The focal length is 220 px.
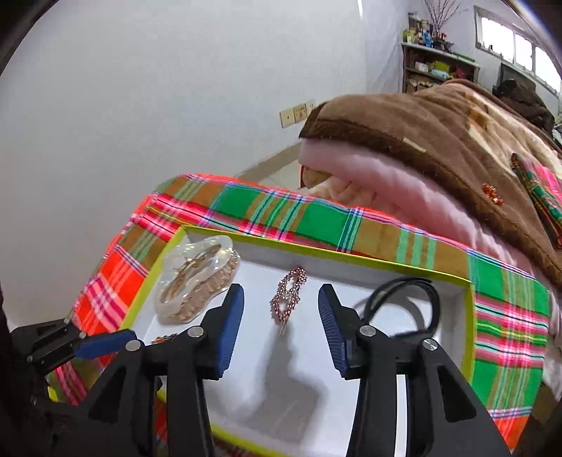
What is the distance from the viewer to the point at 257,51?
2.258 feet

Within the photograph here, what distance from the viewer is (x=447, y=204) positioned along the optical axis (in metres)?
0.24

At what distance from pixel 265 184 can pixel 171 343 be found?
1085 mm

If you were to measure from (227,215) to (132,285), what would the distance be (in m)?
0.15

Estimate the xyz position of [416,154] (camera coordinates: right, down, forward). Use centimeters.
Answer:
(20.1, -11.9, 25.5)

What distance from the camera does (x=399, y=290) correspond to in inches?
6.26

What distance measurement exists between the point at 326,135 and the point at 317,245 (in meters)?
0.24

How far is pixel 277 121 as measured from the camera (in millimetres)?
983

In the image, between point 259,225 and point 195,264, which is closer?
point 195,264

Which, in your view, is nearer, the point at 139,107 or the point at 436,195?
the point at 436,195

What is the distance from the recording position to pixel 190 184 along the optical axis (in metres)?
0.31

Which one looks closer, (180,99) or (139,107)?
(139,107)

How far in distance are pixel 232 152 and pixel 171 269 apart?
0.88 meters

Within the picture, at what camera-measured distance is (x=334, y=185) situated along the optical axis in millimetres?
368

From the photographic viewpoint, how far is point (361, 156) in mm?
306

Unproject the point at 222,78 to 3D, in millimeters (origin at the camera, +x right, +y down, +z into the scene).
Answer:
(-234, -642, 693)

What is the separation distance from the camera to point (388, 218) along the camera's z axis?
8.03 inches

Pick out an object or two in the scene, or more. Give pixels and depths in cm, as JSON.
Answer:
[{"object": "brown plush blanket", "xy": [438, 133], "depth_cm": 27.9}, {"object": "pale tiled floor", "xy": [279, 175], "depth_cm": 113.3}]
